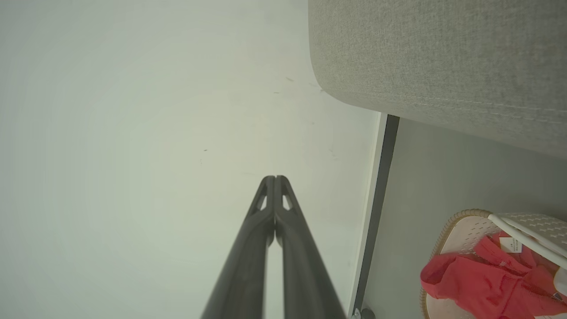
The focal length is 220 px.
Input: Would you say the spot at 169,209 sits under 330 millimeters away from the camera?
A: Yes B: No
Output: B
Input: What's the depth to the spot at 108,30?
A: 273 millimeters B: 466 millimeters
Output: B
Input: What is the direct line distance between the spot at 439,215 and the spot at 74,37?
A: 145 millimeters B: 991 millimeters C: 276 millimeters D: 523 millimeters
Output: B
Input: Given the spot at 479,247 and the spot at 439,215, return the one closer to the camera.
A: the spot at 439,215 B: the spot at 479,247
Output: B
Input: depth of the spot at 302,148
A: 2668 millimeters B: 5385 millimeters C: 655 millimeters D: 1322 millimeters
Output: C
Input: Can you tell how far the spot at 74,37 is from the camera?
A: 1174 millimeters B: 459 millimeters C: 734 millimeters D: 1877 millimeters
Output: B
